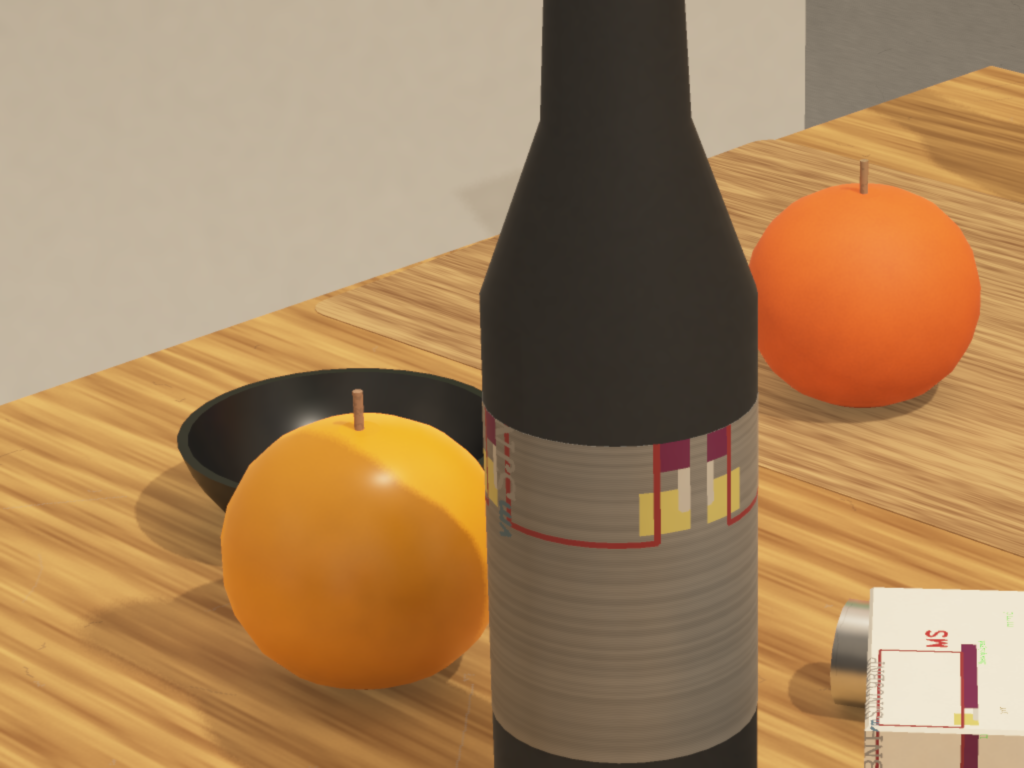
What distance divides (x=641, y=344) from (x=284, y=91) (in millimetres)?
3350

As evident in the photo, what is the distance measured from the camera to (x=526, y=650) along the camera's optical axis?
2.413ft

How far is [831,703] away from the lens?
33.24 inches

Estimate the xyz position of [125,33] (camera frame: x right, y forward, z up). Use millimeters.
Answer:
(-488, 4263, 442)

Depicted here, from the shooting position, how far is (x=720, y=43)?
13.632 ft

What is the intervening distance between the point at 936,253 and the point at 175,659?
0.263 m

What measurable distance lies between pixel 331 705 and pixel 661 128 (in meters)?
0.216

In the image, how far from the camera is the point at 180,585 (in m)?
0.917

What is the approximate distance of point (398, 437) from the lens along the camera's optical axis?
2.755ft

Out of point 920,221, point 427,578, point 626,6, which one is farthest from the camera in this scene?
point 920,221

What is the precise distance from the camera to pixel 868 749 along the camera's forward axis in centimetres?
68.4

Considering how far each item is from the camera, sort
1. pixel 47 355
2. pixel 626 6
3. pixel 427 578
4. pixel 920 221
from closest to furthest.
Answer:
pixel 626 6 < pixel 427 578 < pixel 920 221 < pixel 47 355

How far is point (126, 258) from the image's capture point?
3494mm

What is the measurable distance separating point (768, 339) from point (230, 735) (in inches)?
9.51

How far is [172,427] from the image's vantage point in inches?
40.15

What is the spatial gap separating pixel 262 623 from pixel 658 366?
173 mm

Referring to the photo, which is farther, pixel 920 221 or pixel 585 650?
pixel 920 221

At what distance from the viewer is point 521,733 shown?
0.745 m

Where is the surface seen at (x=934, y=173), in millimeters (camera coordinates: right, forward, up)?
(153, 1220, 76)

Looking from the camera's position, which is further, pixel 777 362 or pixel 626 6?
pixel 777 362

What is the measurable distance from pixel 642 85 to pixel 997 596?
14.0 centimetres

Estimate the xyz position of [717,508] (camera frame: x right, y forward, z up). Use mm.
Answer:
(44, 721, -27)
